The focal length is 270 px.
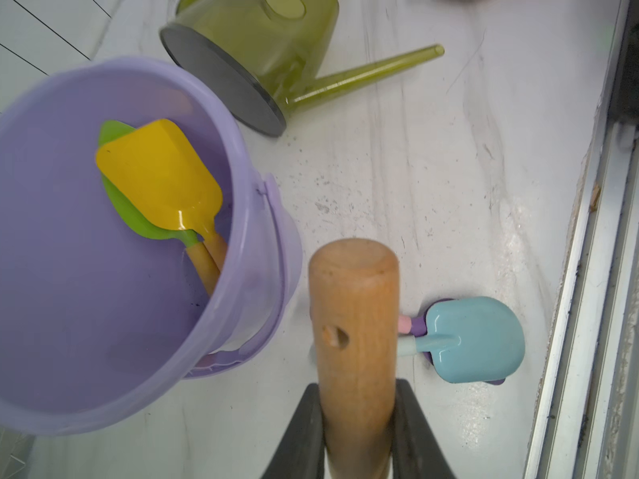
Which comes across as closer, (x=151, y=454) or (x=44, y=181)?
(x=44, y=181)

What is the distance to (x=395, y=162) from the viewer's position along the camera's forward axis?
309 mm

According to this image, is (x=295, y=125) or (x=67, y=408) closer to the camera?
(x=67, y=408)

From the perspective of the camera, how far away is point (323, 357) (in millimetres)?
67

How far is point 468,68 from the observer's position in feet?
1.009

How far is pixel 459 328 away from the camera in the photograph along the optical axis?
0.805ft

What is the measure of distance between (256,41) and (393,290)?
0.276 metres

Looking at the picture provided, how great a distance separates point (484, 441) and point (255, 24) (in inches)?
17.11

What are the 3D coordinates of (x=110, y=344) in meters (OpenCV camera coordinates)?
(-0.164, 0.079, 0.233)

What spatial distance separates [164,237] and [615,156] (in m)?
0.456

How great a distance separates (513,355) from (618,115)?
266 mm

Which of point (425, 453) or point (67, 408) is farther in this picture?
point (67, 408)

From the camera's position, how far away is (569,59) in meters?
0.283

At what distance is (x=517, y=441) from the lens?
241 mm

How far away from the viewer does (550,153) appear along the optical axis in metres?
0.273

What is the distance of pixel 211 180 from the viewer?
8.99 inches

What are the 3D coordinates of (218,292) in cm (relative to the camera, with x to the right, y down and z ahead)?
(-4.9, 2.5, 14.1)
